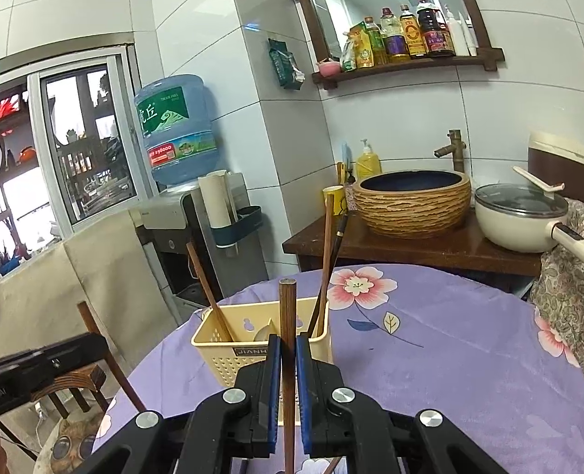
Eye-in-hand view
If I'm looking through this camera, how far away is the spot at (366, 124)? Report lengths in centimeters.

I'd say 108.0 centimeters.

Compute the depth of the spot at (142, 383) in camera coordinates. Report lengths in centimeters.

Looks like 41.2 centimeters.

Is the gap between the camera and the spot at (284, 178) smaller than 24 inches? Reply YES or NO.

NO

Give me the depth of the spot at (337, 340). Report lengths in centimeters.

Roughly 44.2 centimeters from the viewpoint.

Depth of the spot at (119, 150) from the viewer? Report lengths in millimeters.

That's 1008 millimeters.

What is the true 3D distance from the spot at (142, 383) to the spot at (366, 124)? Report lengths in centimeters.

The distance is about 114.6 centimeters.

